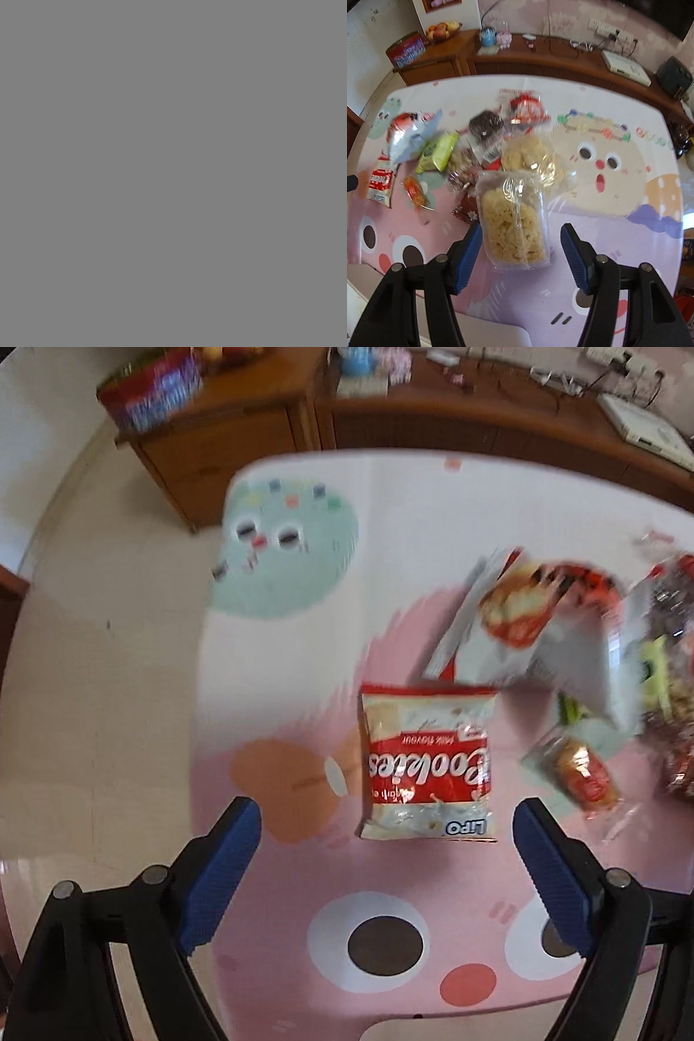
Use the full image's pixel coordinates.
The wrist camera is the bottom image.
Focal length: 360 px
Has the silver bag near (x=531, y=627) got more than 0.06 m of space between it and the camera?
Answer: Yes.
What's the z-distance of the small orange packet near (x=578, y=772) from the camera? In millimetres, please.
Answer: 150 mm.
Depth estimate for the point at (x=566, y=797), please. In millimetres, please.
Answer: 164 mm.
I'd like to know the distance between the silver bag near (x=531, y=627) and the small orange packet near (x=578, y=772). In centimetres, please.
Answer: 8.1 cm.
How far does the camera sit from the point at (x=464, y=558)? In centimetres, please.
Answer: 20.0 cm.
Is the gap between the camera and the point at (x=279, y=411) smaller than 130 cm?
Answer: Yes.
